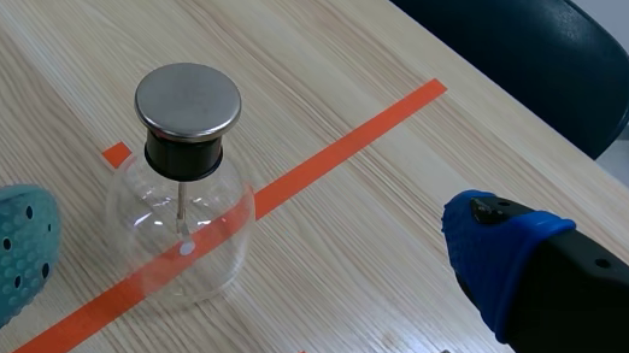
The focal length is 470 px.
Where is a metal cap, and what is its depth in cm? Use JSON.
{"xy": [187, 101], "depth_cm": 22.0}
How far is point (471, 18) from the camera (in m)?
0.549
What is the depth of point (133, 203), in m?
0.264
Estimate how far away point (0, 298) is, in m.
0.094
